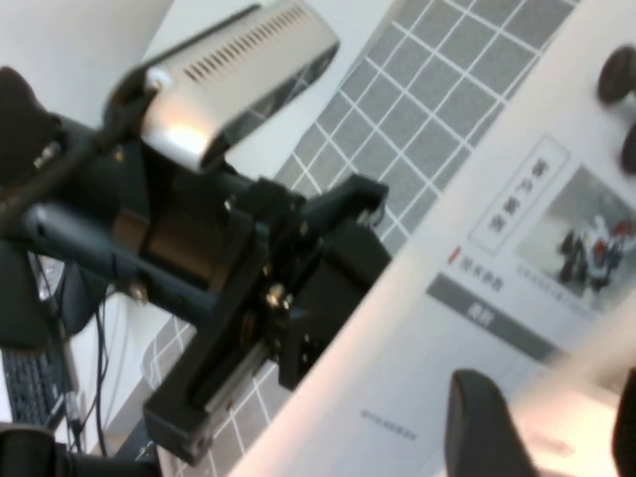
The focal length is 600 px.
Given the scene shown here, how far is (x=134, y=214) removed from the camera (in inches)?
9.05

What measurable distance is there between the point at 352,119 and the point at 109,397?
0.448m

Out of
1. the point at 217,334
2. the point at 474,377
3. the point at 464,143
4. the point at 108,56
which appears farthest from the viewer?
the point at 108,56

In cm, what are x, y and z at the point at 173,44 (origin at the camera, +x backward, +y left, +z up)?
(-101.8, 23.9, 34.8)

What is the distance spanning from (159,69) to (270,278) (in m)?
0.082

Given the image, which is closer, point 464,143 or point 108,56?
point 464,143

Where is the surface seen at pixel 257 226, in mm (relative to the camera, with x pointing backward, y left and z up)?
(-214, 21, 9)

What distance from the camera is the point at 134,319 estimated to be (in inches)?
30.01

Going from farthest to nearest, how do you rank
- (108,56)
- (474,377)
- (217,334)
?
(108,56) > (217,334) > (474,377)

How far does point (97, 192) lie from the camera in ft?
0.796

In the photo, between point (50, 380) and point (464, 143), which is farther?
point (50, 380)

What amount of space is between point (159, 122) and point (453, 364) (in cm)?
10.6

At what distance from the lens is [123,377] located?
0.734m

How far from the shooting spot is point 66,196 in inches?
9.68

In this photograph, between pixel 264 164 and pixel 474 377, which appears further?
pixel 264 164

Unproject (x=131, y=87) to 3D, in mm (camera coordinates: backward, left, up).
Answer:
(-179, 54, 48)

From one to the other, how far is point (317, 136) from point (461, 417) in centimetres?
54.4

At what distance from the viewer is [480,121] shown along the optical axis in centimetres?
47.0

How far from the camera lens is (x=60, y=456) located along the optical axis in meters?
0.532

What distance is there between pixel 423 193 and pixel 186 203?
29.0cm

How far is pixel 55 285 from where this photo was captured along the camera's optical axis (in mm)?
934

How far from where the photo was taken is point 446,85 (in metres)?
0.509

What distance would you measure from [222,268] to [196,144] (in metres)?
0.055
